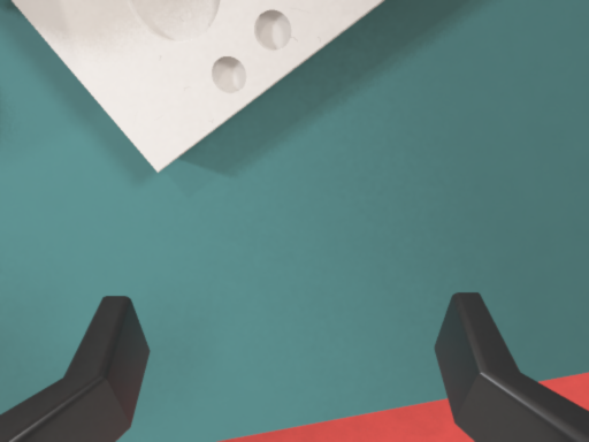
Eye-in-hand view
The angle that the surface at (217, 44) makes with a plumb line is 90°.
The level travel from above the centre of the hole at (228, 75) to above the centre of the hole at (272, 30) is 22 millimetres.
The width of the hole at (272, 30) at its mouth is 13 millimetres.
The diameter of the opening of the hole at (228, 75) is 13 millimetres.
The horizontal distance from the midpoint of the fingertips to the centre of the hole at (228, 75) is 53 millimetres.
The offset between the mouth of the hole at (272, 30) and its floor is 4 millimetres.
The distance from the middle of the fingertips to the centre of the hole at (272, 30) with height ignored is 56 millimetres.
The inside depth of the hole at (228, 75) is 4 millimetres.
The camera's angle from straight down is 29°.
